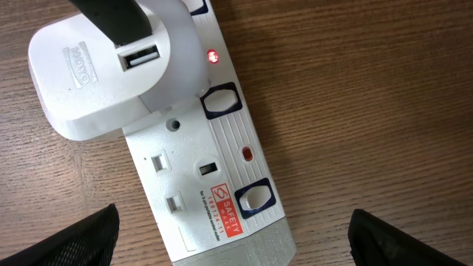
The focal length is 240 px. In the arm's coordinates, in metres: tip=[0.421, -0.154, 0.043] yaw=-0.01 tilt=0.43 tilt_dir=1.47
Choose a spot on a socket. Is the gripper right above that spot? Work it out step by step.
Socket: pixel (207, 162)
Going straight down, the gripper lands at: (231, 200)
Error right in the picture ≈ -0.013 m
Error up in the picture ≈ 0.019 m
Picture right, in the arm's axes = (cos(yaw), sin(yaw)) = (cos(-0.01), sin(-0.01)) = (1.000, -0.010)
Picture up, in the arm's axes = (-sin(yaw), cos(yaw)) = (0.010, 1.000)
Move = error right · picture right + error up · picture up = -0.013 · (1.000, -0.010) + 0.019 · (0.010, 1.000) = (-0.013, 0.019) m
Goal = tip + move = (0.421, -0.154) + (-0.013, 0.019) = (0.408, -0.135) m
Length of the move = √((-0.013)² + 0.019²) = 0.023 m
Lined up (within 0.02 m)? 0.023 ≥ 0.02, so no
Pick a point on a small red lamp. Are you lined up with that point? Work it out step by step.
Small red lamp: pixel (213, 56)
Going straight down, the gripper lands at: (231, 200)
Error right in the picture ≈ -0.010 m
Error up in the picture ≈ 0.072 m
Picture right, in the arm's axes = (cos(yaw), sin(yaw)) = (cos(-0.01), sin(-0.01)) = (1.000, -0.010)
Picture up, in the arm's axes = (-sin(yaw), cos(yaw)) = (0.010, 1.000)
Move = error right · picture right + error up · picture up = -0.010 · (1.000, -0.010) + 0.072 · (0.010, 1.000) = (-0.009, 0.072) m
Goal = tip + move = (0.421, -0.154) + (-0.009, 0.072) = (0.412, -0.082) m
Length of the move = √((-0.009)² + 0.072²) = 0.073 m
Lined up (within 0.02 m)? 0.073 ≥ 0.02, so no
